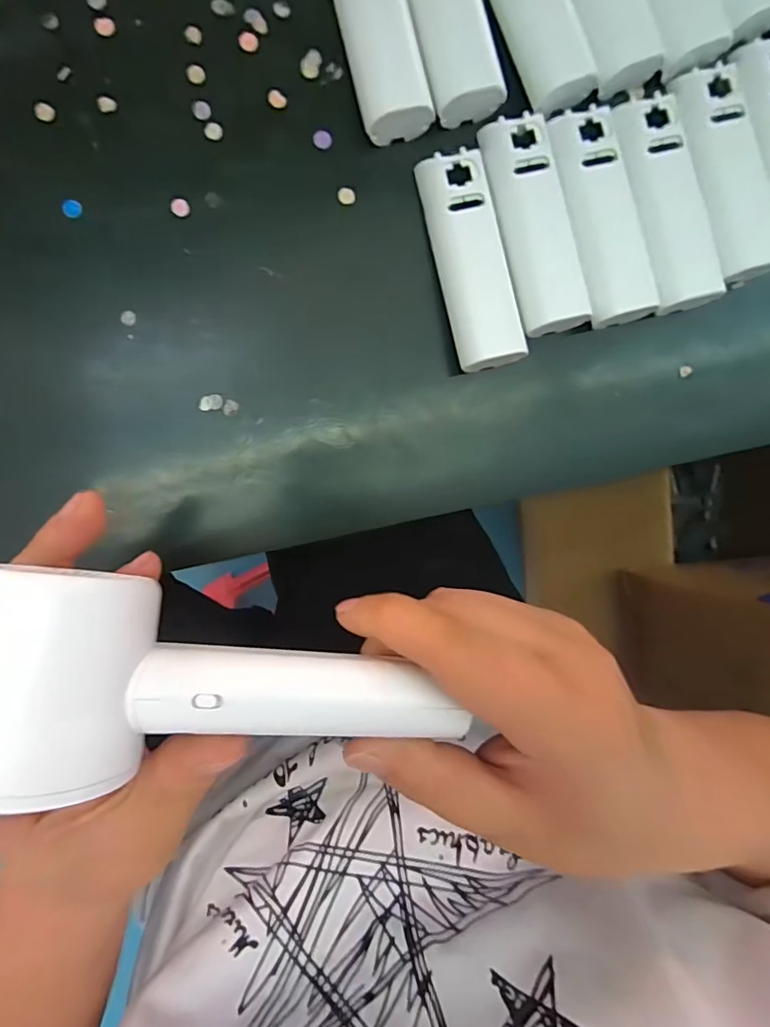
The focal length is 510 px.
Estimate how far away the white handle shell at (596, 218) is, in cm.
25.3
